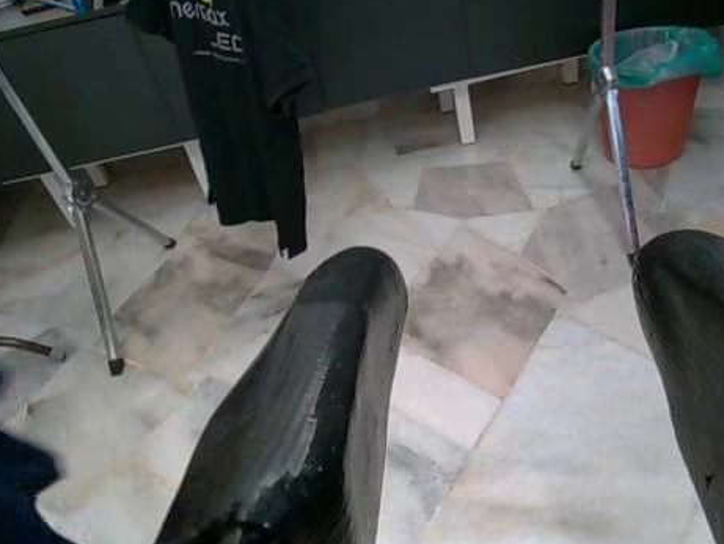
Prompt: So how far is pixel (547, 257) from pixel (212, 46)? [centimetres]
Response: 73.2 cm

Prompt: Please report the distance between the lens and pixel (606, 345). [centimetres]
Response: 103.7 cm

Prompt: what's the real distance pixel (233, 214) to pixel (481, 535)
[centimetres]
Response: 77.4 cm

Prompt: what depth is pixel (151, 5) at
[centimetres]
Response: 117.1 cm

Prompt: Judging by depth only, is pixel (481, 535) nearer to the viewer than pixel (602, 63)? True or false?
Response: true

Prompt: Compute the depth of pixel (233, 214) in camera coordinates. [centimetres]
Response: 128.8 cm

